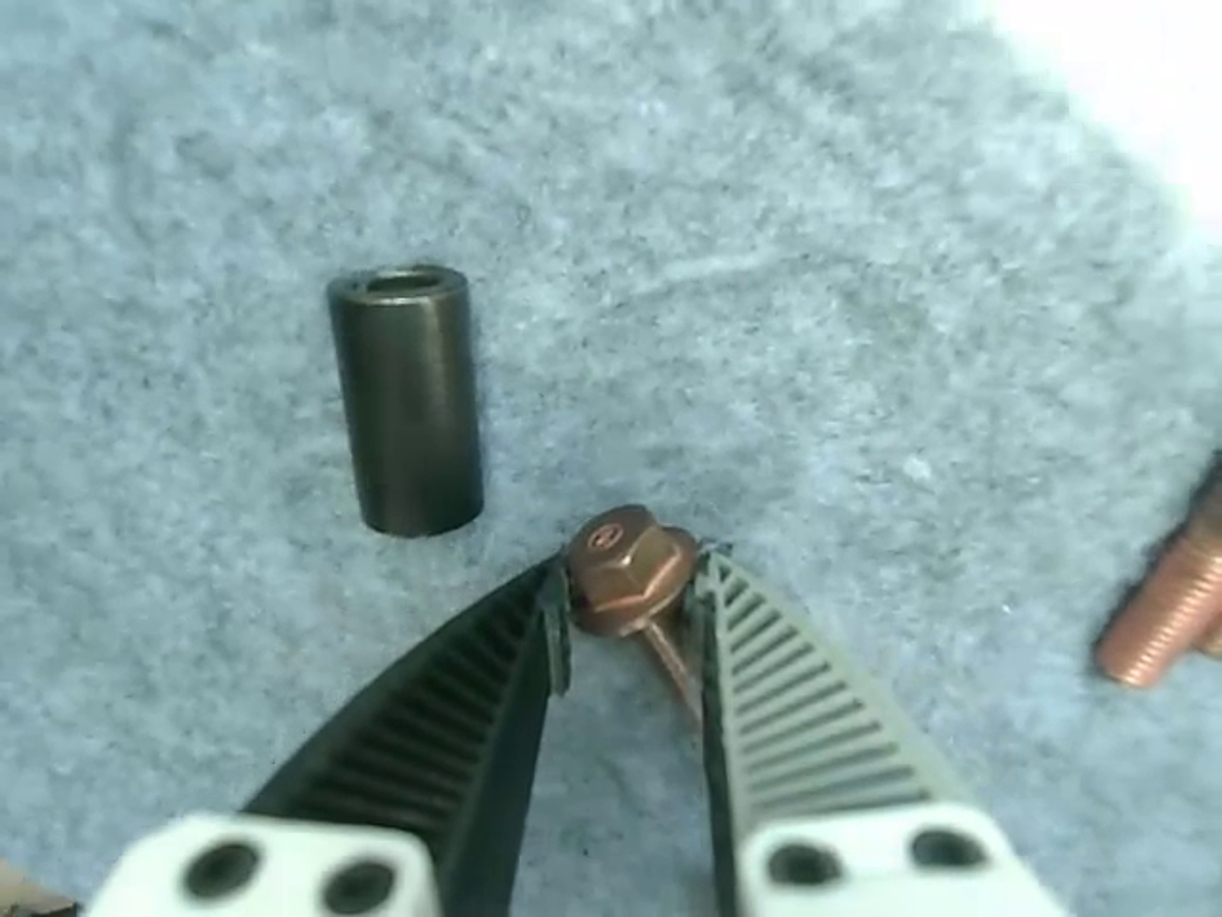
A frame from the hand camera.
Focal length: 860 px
Planning a pinch grasp on the loose black sleeve at (405, 398): how wide is it in centimetres? Leave out the unit.
1.8

What's the straight distance from the loose black sleeve at (405, 398) over to the copper bolt at (627, 566) in centimetres? Leave out the unit.
3.6

What is the true length of the loose black sleeve at (405, 398), not its size in pixels in centimetres? Leave out the unit.
3.6

